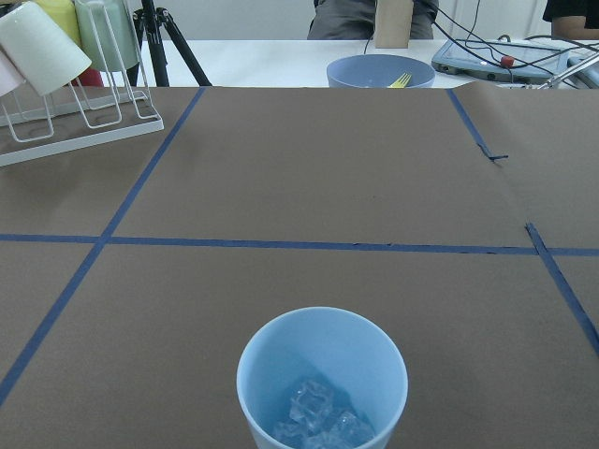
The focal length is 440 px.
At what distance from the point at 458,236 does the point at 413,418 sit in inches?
7.52

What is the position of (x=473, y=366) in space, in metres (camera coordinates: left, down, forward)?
(-0.116, 0.093, 0.292)

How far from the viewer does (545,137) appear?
0.555m

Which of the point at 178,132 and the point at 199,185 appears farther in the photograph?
the point at 178,132

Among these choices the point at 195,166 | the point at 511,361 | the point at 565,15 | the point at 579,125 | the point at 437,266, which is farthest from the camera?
the point at 565,15

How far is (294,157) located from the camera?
0.525 metres

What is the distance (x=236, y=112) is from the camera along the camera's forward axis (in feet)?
2.085

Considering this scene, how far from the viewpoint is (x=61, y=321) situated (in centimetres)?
32.9

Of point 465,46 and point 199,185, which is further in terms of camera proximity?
point 465,46

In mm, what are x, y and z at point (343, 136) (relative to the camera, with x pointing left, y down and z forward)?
(-56, -119, 568)

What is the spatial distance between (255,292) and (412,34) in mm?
1329

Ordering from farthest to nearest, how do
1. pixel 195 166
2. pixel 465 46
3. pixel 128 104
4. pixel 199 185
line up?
pixel 465 46 > pixel 128 104 > pixel 195 166 > pixel 199 185

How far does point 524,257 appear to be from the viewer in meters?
0.376

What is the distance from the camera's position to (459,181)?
1.562ft

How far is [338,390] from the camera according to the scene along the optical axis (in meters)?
0.245

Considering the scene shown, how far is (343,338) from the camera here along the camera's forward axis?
0.229 m

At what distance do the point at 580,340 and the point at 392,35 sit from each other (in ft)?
3.558

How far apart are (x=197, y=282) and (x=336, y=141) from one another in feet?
0.926

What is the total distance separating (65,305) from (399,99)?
0.529 meters

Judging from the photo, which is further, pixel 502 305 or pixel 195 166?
pixel 195 166

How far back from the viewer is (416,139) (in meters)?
0.557

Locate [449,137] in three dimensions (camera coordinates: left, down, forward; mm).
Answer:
(-192, -114, 558)

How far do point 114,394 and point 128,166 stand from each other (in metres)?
0.308
